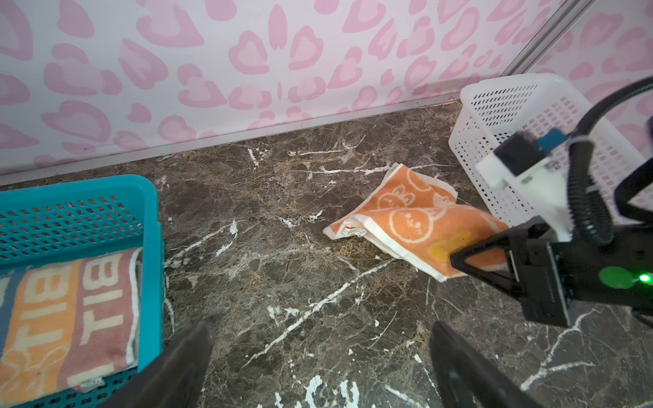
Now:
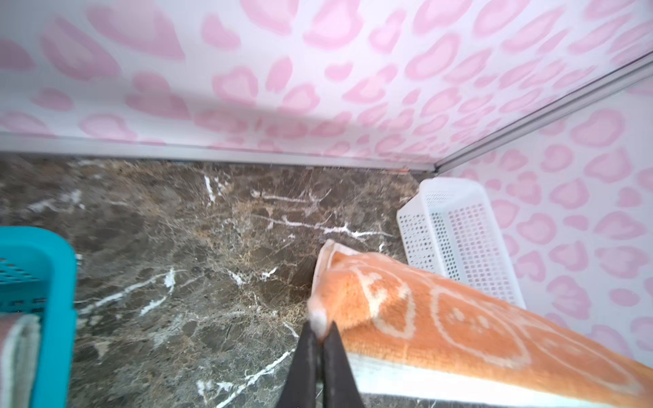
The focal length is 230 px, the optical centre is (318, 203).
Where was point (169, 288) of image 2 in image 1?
[234, 234]
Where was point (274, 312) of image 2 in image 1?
[327, 248]
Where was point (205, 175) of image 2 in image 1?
[248, 148]
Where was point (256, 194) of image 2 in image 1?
[292, 153]
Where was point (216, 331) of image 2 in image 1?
[276, 266]
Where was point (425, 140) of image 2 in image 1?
[462, 55]
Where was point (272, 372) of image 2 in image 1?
[335, 301]
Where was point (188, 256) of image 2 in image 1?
[245, 209]
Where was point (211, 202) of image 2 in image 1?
[256, 166]
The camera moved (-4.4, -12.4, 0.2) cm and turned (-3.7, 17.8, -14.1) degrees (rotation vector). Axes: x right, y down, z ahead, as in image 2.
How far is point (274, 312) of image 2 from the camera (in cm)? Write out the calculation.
Same point in image 1: (327, 248)
Lens distortion: small, but non-square pixels can throw off triangulation
Estimated depth ≈ 35.2 cm
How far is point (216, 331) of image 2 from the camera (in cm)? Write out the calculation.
Same point in image 1: (276, 266)
Lens distortion: small, but non-square pixels can throw off triangulation
Estimated depth ≈ 30.9 cm
